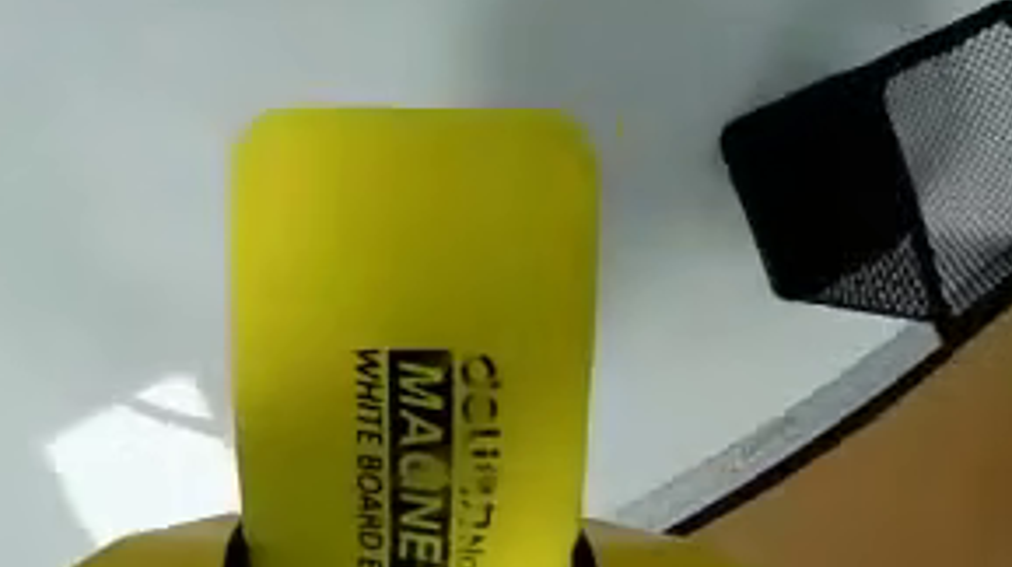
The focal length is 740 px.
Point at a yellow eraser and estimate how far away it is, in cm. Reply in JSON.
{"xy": [411, 246], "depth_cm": 9.2}
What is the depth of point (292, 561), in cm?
9.3
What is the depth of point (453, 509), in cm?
9.3
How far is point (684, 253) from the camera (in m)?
0.250
